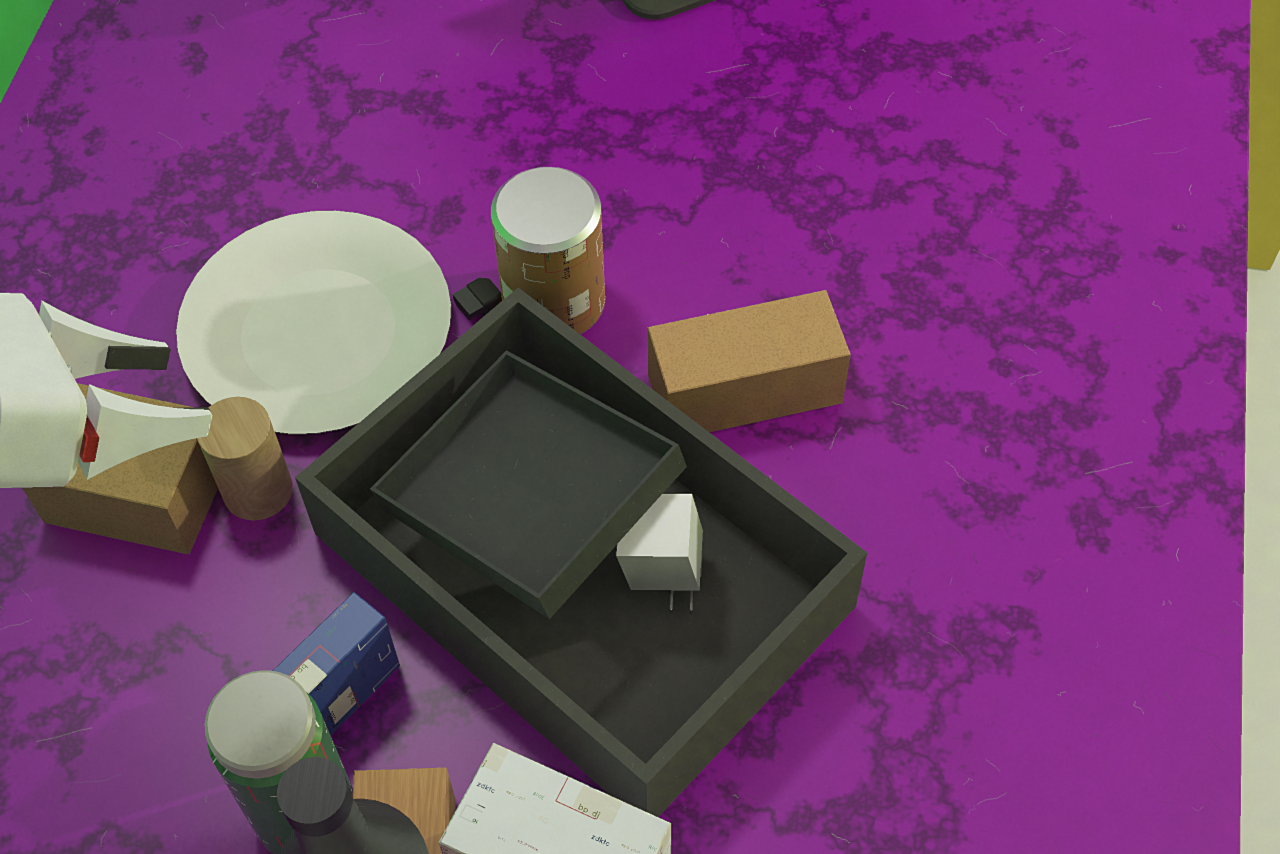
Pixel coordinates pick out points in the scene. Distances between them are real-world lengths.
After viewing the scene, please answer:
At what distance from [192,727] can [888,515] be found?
0.47 metres

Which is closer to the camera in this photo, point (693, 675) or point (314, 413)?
point (693, 675)

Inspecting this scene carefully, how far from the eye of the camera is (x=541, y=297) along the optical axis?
1194 millimetres

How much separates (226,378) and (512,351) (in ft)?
0.66

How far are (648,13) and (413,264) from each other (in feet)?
1.01

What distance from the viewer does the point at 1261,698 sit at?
2.06m

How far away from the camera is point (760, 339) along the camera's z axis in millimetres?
1167

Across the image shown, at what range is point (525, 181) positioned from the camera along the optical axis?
117.8 centimetres

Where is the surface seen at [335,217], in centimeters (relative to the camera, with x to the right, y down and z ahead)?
(-22.3, -15.4, 128.0)

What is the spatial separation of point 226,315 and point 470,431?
0.23 meters

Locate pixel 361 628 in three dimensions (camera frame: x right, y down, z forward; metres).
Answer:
(-0.167, 0.121, 1.046)

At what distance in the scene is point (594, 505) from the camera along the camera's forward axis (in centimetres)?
108.1

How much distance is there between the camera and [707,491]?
1154mm

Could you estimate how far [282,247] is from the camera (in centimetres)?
127.4

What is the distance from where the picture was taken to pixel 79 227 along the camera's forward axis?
51.27 inches

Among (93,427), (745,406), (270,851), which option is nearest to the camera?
(93,427)

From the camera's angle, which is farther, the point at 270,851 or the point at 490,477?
the point at 490,477
